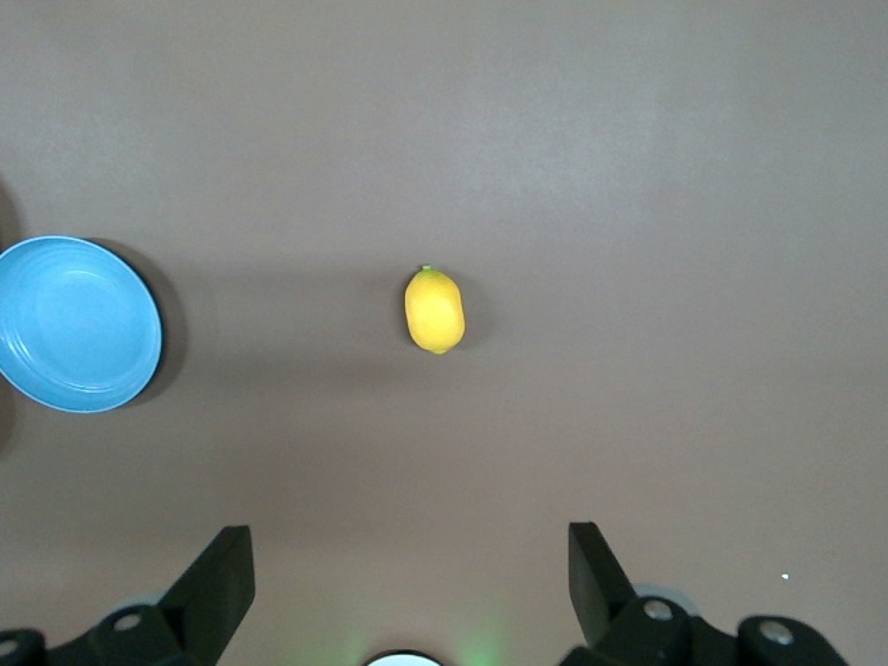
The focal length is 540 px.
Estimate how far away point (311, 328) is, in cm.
60.4
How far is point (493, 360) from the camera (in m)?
0.610
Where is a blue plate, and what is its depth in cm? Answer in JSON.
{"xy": [81, 336], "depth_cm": 59.8}
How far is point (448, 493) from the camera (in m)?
0.651
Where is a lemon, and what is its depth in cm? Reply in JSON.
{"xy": [433, 301], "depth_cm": 54.2}
